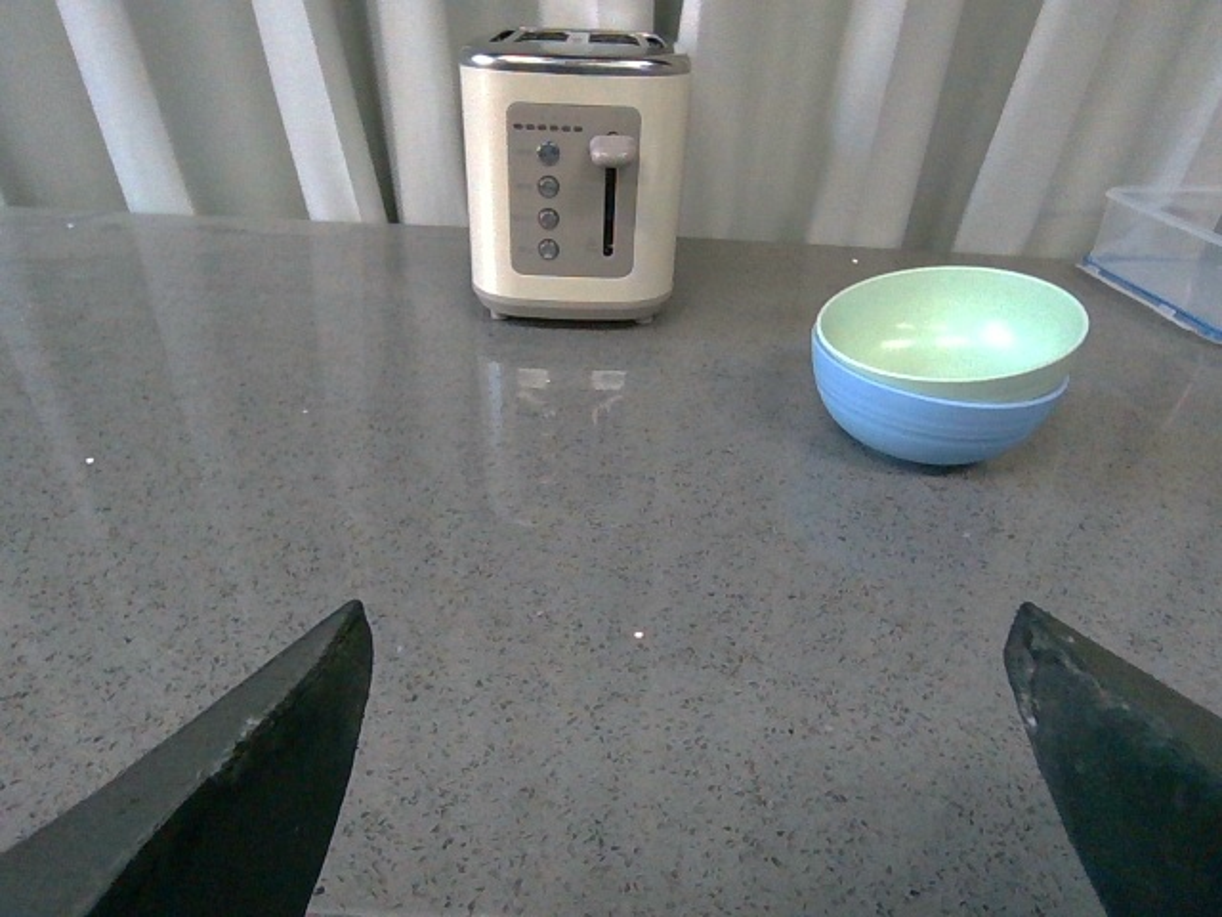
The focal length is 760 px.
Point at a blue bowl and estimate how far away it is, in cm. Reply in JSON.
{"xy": [905, 425], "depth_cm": 38.2}
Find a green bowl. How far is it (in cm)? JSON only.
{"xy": [944, 333], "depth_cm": 46.5}
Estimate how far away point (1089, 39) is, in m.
0.668
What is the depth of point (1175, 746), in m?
0.074
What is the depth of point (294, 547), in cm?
34.1
